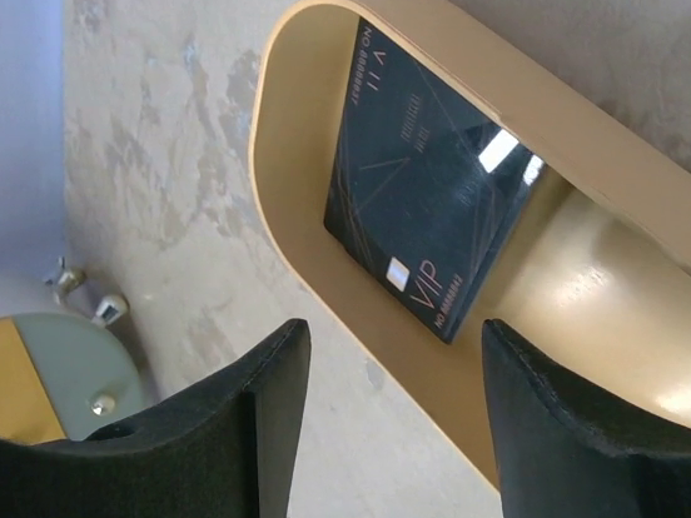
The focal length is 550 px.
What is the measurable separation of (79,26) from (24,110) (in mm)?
163

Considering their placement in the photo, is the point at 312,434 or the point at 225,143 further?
the point at 312,434

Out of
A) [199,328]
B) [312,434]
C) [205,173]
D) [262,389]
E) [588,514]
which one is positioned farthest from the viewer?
[199,328]

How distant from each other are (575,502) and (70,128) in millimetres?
510

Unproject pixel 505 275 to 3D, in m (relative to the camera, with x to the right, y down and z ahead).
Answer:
(0.055, 0.006, 0.182)

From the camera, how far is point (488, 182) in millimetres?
145

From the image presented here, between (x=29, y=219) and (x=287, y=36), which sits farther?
(x=29, y=219)

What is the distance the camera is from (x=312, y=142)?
204mm

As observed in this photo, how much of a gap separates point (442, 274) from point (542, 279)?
3.3 centimetres

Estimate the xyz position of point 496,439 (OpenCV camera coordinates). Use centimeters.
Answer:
(3.6, 4.4, 12.7)

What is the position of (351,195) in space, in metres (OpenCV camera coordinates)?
(0.002, -0.022, 0.194)

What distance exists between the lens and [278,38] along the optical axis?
0.537ft

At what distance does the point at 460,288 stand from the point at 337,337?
0.418 ft

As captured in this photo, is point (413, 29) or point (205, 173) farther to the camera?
point (205, 173)

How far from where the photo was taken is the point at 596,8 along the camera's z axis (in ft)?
0.438

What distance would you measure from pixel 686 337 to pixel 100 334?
0.508 metres

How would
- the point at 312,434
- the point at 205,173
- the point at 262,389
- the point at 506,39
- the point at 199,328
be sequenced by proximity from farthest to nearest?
1. the point at 199,328
2. the point at 312,434
3. the point at 205,173
4. the point at 506,39
5. the point at 262,389

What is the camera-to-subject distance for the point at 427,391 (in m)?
0.179

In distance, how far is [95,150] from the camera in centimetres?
45.9

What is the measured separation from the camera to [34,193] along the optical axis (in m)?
0.610

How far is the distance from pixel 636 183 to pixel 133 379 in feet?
1.775

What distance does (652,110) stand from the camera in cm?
13.1

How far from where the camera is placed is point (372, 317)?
193mm
